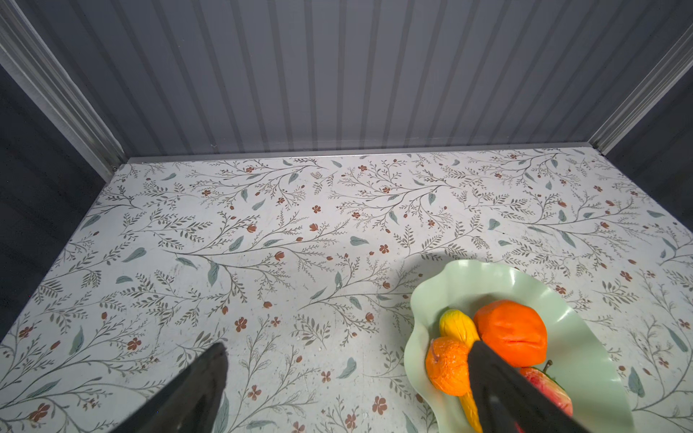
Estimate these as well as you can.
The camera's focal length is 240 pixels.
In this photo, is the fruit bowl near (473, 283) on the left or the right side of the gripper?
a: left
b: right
b
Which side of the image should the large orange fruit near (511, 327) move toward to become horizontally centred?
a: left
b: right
a
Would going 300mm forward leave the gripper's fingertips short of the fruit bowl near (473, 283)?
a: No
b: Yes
a
